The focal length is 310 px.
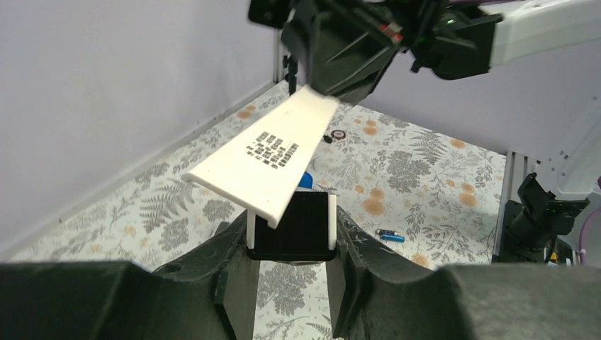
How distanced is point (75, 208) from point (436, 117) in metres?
0.904

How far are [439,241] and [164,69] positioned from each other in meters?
0.672

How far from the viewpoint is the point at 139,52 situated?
0.593m

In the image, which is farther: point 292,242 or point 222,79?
point 222,79

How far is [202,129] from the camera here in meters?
0.804

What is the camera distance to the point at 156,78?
0.649 metres

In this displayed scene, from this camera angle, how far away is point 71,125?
534 millimetres

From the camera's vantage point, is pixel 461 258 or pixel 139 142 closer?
pixel 461 258

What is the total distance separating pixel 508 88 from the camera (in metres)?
0.736

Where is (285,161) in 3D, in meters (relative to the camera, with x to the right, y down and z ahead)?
(-0.007, -0.005, 0.119)

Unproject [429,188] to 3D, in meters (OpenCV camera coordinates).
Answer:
(0.290, 0.034, 0.692)

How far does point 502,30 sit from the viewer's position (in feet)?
0.979

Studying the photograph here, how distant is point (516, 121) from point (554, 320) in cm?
91.6

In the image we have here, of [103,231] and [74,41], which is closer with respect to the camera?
[74,41]

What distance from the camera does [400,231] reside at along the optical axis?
59.3 cm

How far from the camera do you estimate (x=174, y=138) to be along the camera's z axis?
0.759m

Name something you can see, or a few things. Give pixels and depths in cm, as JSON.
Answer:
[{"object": "thin white labelled cover plate", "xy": [273, 156], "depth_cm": 11.8}]

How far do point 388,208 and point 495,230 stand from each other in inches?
8.57
